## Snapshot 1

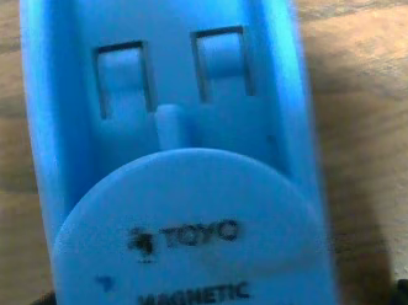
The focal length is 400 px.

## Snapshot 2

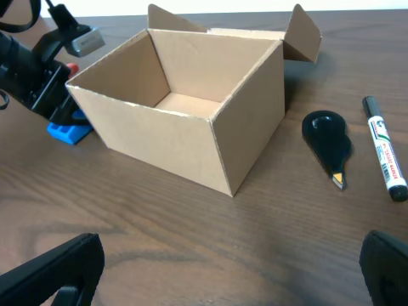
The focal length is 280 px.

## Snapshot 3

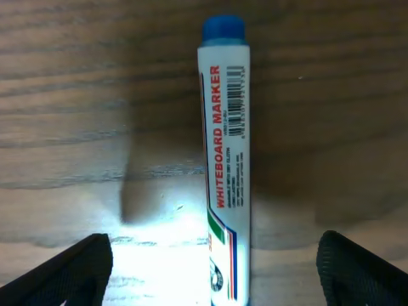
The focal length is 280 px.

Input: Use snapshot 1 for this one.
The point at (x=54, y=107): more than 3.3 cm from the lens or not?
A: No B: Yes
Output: B
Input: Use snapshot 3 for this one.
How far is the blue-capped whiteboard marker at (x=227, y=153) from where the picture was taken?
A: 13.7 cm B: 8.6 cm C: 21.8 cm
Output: B
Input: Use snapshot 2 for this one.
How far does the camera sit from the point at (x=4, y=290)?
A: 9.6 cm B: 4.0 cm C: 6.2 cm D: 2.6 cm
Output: C
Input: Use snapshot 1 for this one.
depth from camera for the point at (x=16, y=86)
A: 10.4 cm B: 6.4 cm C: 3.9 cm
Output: A
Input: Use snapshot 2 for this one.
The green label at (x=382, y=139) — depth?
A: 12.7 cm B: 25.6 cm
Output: B
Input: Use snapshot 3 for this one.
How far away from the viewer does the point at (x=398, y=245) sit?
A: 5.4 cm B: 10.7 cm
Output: B
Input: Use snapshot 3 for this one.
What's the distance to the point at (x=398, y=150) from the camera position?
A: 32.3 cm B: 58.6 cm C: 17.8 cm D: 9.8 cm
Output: D
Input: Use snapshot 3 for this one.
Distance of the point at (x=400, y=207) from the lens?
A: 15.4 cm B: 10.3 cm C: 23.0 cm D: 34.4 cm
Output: B
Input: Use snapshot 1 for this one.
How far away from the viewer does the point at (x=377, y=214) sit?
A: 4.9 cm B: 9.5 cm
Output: B
